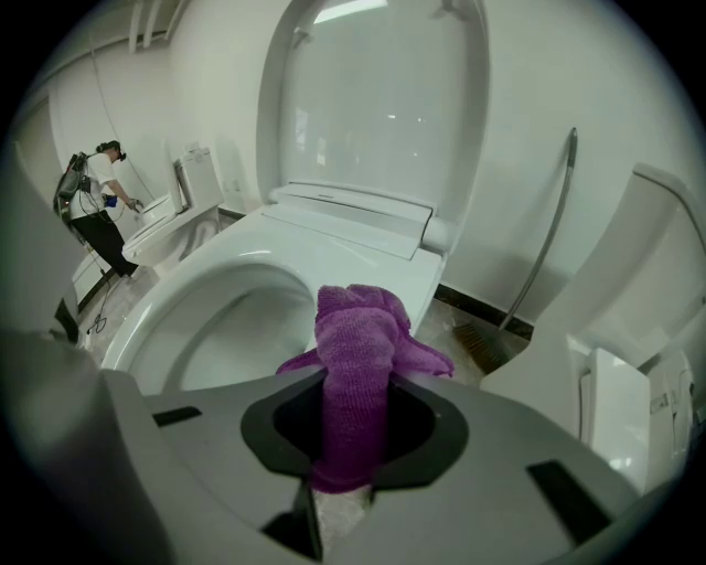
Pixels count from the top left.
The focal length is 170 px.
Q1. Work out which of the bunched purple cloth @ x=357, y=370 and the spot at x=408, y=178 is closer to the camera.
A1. The bunched purple cloth @ x=357, y=370.

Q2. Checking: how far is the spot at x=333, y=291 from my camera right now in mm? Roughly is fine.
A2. 101 mm.

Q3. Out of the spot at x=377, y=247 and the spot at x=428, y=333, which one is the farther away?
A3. The spot at x=428, y=333.

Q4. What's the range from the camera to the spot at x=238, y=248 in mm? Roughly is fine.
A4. 244 mm.

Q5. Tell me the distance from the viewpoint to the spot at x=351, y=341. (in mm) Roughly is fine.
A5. 81 mm.

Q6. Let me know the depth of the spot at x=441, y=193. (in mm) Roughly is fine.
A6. 206 mm.

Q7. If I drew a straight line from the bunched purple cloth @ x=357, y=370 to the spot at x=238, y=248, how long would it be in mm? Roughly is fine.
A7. 280 mm.

